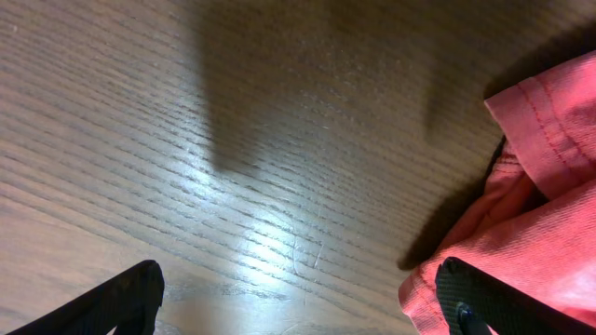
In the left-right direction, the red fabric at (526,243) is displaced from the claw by 8.7 centimeters to the right.
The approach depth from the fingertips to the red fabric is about 1.9 centimeters.
